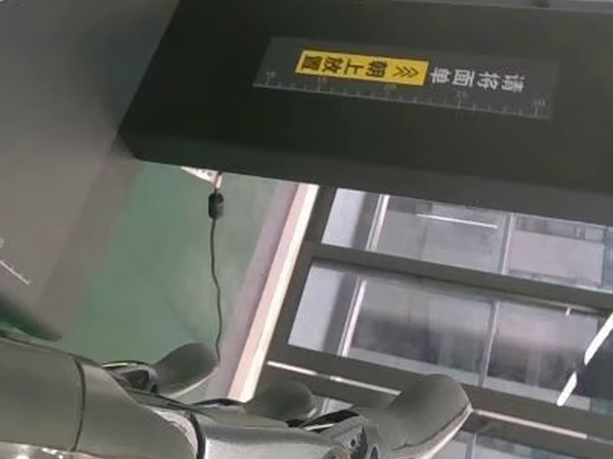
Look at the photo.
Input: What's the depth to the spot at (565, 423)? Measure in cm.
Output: 231.6 cm
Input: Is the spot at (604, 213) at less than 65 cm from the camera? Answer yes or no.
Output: Yes
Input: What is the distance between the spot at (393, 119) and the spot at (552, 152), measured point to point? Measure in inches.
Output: 3.6 in
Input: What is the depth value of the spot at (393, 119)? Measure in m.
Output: 0.394 m
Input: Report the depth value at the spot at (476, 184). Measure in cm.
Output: 36.8 cm
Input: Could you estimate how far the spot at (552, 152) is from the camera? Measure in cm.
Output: 36.2 cm
